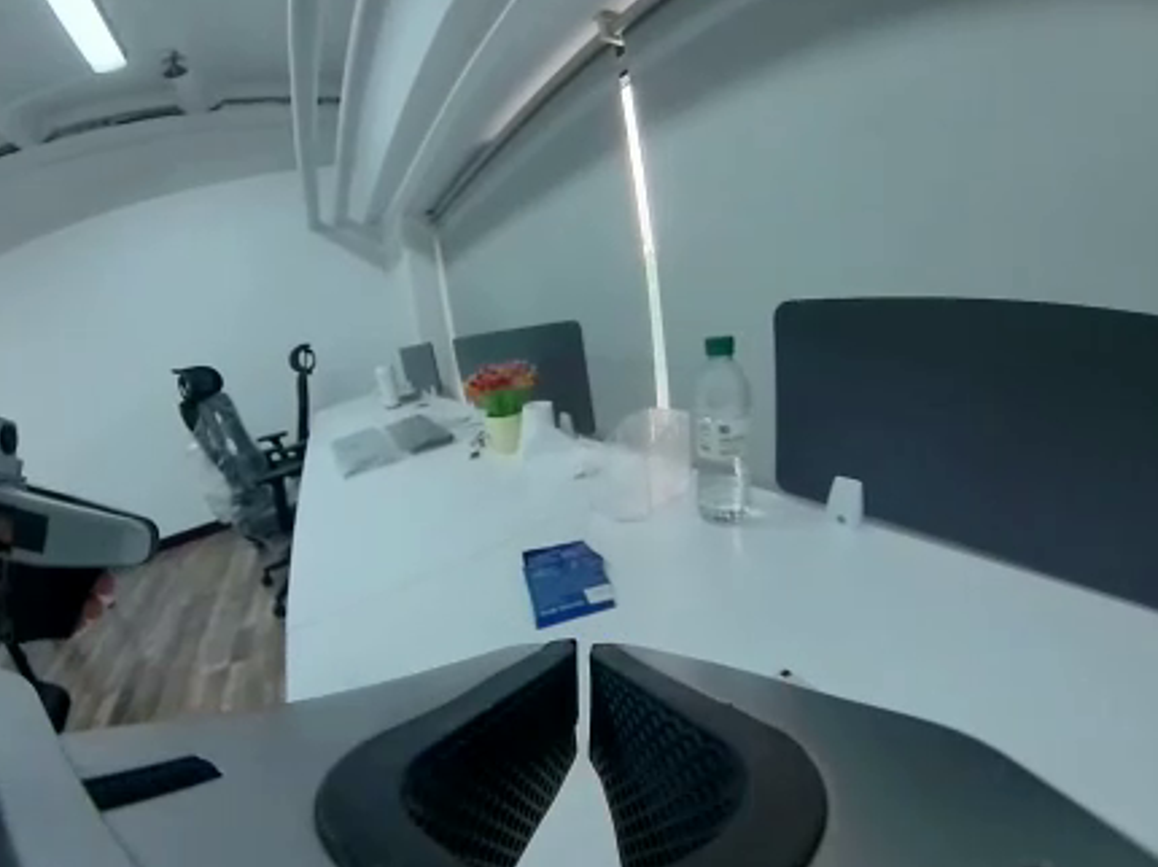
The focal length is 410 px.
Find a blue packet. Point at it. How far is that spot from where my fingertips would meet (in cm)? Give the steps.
Where the fingertips would meet: pixel (560, 640), depth: about 10.7 cm
Blue packet: pixel (569, 582), depth: about 40.4 cm
Ahead = object depth - fingertip depth = 40.4 - 10.7 = 29.7 cm
Right of the fingertips: about -0.9 cm
Down from the fingertips: about 8.4 cm
Distance = sqrt(ahead^2 + right^2 + down^2) = sqrt(29.7^2 + (-0.9)^2 + 8.4^2) = 30.9 cm
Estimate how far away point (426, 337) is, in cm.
234.6
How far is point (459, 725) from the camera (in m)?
0.06
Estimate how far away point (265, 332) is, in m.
2.40
